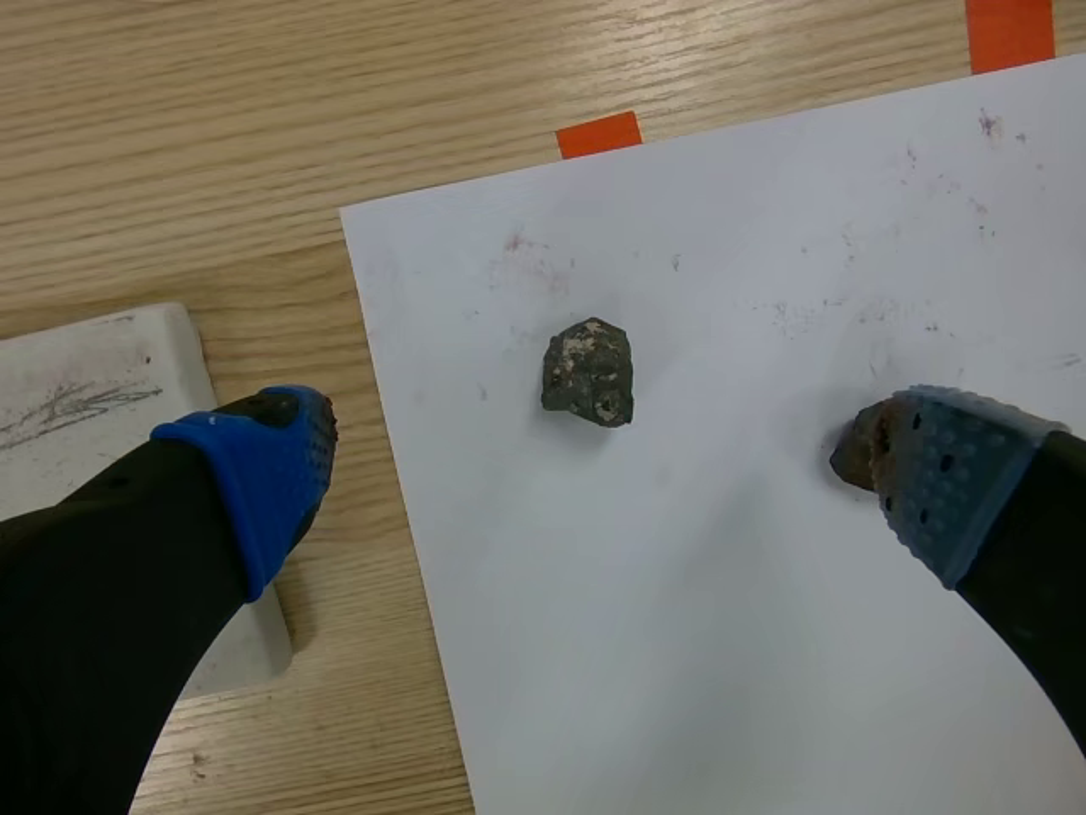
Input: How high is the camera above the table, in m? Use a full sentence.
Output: The camera is 0.173m above the table.
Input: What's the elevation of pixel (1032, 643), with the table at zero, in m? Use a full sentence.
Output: Measured up from the table, pixel (1032, 643) is at 0.094m.
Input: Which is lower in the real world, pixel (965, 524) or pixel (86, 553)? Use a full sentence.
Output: Of pixel (965, 524) and pixel (86, 553), pixel (965, 524) is lower.
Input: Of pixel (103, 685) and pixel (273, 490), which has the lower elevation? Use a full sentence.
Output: Of pixel (103, 685) and pixel (273, 490), pixel (273, 490) is lower.
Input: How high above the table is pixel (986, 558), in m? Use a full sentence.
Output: Relative to the table, the height of pixel (986, 558) is 0.088m.
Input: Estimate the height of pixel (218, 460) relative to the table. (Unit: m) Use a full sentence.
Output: Relative to the table, the height of pixel (218, 460) is 0.090m.
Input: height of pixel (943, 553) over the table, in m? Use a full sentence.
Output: Measured up from the table, pixel (943, 553) is at 0.081m.
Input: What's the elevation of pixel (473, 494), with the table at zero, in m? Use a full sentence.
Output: Measured up from the table, pixel (473, 494) is at 0.000m.
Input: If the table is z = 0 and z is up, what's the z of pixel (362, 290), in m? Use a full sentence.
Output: Relative to the table, the height of pixel (362, 290) is 0.000m.
